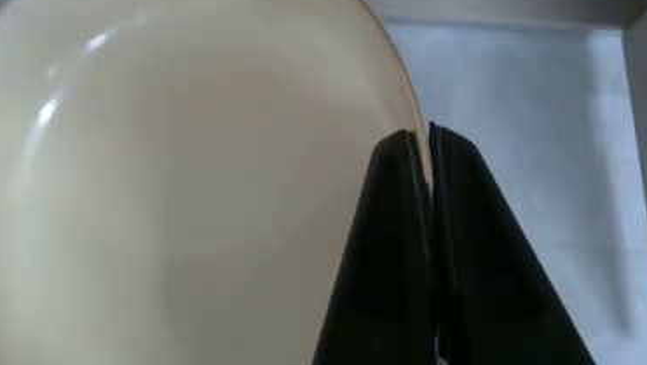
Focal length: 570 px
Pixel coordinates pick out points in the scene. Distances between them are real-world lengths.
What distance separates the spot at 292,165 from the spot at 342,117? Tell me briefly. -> Roughly 2.2 centimetres in a straight line.
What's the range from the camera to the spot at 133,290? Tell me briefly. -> 18.7 centimetres, roughly.
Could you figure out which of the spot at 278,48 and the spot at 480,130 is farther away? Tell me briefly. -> It's the spot at 480,130.
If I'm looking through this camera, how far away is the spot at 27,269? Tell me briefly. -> Estimated at 18.6 centimetres.
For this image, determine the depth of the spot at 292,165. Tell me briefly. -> It's 17.9 centimetres away.
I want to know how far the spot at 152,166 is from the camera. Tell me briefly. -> The depth is 19.1 centimetres.
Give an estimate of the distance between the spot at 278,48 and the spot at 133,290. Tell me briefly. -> 8.8 centimetres
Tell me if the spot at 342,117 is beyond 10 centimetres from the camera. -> Yep
